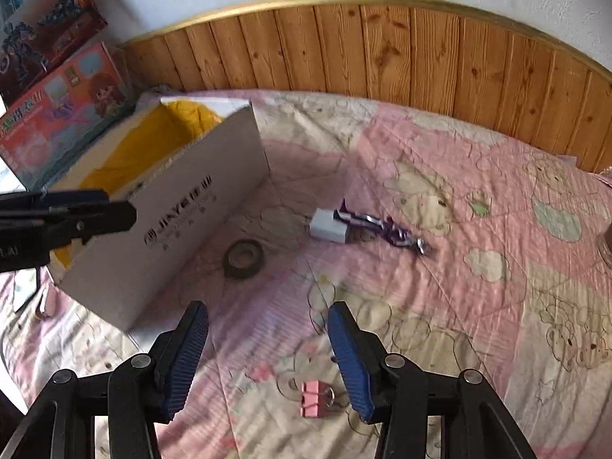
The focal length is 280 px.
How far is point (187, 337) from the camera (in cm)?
9.1
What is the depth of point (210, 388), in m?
0.23
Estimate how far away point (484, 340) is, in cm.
19.4
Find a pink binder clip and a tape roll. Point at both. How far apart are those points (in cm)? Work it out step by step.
Pink binder clip: at (318, 397), depth ≈ 20.0 cm
Tape roll: at (243, 259), depth ≈ 31.8 cm
Gap in the image plane ≈ 12.6 cm
Depth gap = 31.8 - 20.0 = 11.8 cm
Total distance = sqrt(gap in the image plane^2 + depth gap^2) = sqrt(12.6^2 + 11.8^2) = 17.3 cm
